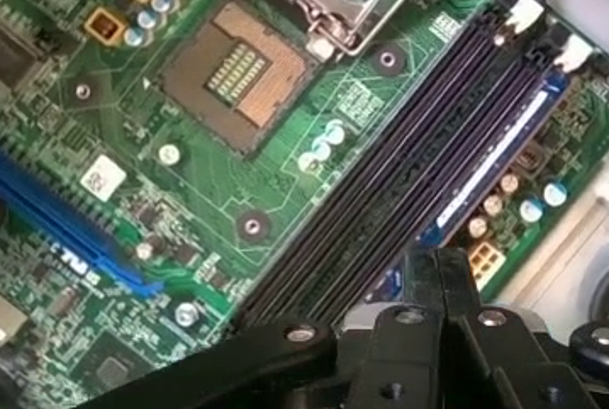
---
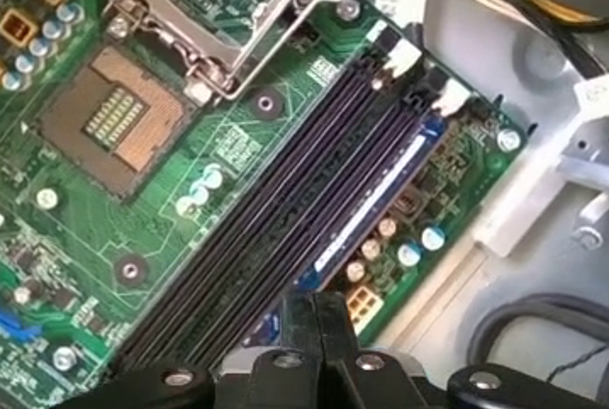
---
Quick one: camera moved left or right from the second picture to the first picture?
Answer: left
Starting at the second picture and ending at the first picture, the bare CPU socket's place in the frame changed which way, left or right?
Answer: right
